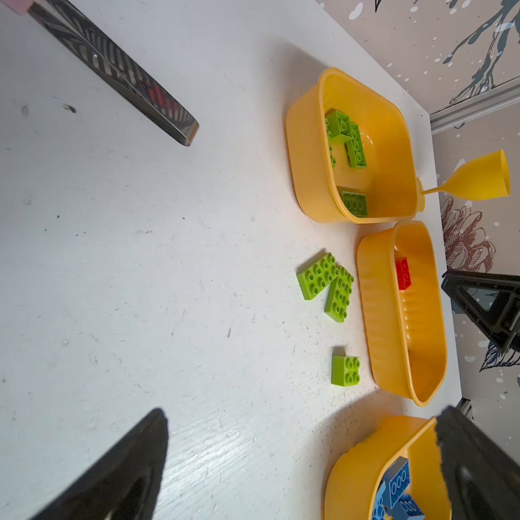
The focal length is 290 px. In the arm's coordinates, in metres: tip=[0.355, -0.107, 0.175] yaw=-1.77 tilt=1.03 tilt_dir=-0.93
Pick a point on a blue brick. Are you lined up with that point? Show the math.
Blue brick: at (397, 475)
Where the gripper would land if lowered vertically: (122, 373)
Offset right in the image ≈ 0.355 m
Offset up in the image ≈ -0.161 m
Image right, in the arm's axes = (cos(yaw), sin(yaw)) = (cos(-1.77), sin(-1.77)) = (-0.198, -0.980)
Image up, in the arm's axes = (-sin(yaw), cos(yaw)) = (0.980, -0.198)
Move = offset right × image right + offset up × image up = 0.355 × (-0.198, -0.980) + (-0.161) × (0.980, -0.198) = (-0.228, -0.316) m
New position = tip + move = (0.355, -0.107) + (-0.228, -0.316) = (0.127, -0.423) m
Distance to move = √((-0.228)² + (-0.316)²) = 0.390 m
Lined up (within 0.02 m)? 0.390 ≥ 0.02, so no
